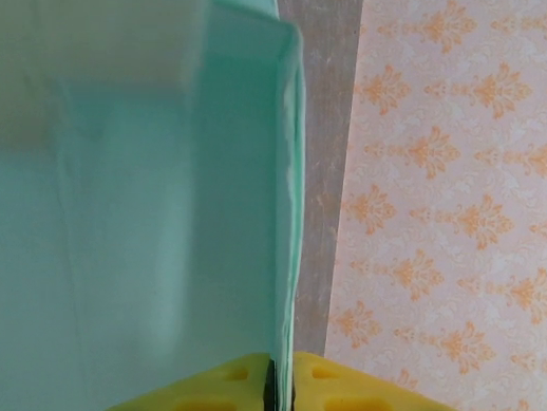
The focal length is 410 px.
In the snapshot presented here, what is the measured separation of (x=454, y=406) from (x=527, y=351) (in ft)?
0.33

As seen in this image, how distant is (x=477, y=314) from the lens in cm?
44.9

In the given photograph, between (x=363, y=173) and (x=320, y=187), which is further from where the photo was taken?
(x=363, y=173)

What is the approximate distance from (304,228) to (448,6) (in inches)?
12.11

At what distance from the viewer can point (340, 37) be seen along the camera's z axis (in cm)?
43.0

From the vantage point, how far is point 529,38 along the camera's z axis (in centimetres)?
43.5

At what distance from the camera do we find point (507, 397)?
43.5 cm

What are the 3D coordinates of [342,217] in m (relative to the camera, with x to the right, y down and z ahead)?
(0.086, 0.015, 0.510)

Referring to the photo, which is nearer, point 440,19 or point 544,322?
point 544,322

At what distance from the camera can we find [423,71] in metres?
0.48

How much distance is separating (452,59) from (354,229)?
0.22 metres

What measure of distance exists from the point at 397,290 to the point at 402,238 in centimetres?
6.2

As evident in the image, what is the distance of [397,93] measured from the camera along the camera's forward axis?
19.19 inches

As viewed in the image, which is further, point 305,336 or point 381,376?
point 381,376

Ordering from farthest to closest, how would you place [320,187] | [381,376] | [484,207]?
[381,376] > [484,207] > [320,187]

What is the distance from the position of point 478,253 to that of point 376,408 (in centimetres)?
43.5

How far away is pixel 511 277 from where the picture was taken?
0.44 meters

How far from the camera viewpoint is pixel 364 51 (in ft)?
1.65

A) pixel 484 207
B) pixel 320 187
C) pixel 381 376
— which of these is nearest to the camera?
pixel 320 187

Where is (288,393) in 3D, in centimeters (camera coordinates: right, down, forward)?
(0.3, 3.3, 7.1)

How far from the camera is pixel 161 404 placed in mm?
67

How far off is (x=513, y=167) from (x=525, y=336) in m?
0.18

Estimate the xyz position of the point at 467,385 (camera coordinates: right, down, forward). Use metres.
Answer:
(0.217, 0.201, 0.451)
